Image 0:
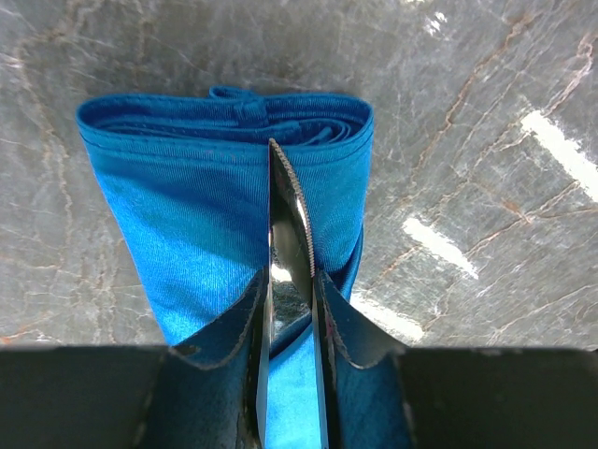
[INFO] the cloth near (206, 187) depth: 13.1 centimetres
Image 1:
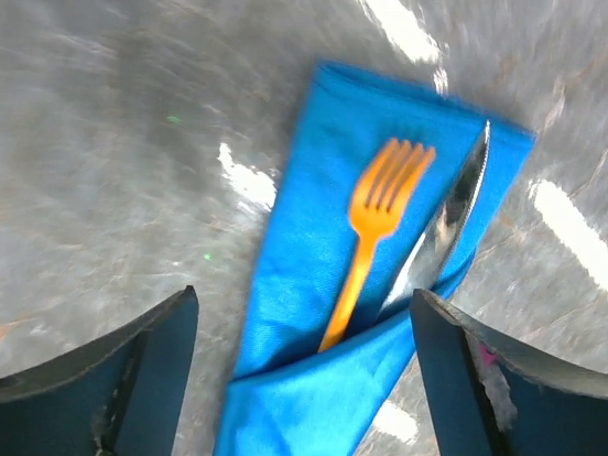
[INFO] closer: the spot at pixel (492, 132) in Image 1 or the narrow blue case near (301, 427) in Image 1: the spot at pixel (492, 132) in Image 1
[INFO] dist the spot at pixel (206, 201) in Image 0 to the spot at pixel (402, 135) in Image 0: 7.5 centimetres
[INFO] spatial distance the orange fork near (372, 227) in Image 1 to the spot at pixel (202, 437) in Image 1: 18.3 centimetres
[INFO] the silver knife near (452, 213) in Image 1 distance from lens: 18.4 centimetres
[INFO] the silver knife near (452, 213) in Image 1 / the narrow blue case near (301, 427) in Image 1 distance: 14.0 centimetres
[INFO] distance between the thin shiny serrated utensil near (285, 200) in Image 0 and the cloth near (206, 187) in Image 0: 2.9 centimetres
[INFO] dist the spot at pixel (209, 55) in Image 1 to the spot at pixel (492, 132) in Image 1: 11.3 centimetres
